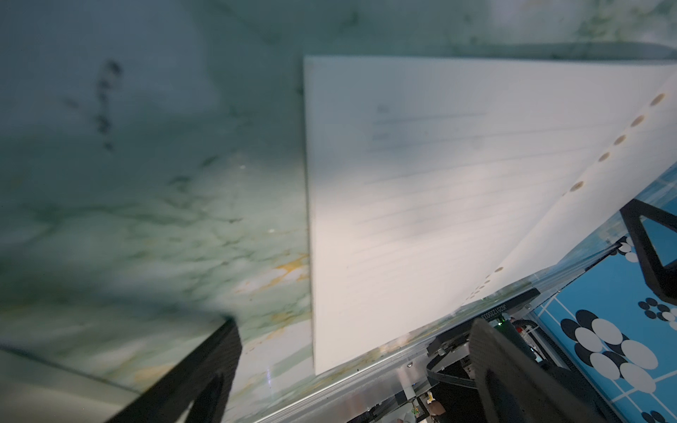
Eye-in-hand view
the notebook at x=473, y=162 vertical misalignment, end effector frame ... up: 0.06 m
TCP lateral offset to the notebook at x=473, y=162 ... right: 0.04 m
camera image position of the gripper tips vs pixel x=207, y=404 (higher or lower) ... higher
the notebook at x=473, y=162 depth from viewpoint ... 0.08 m
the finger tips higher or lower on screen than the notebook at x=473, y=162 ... lower
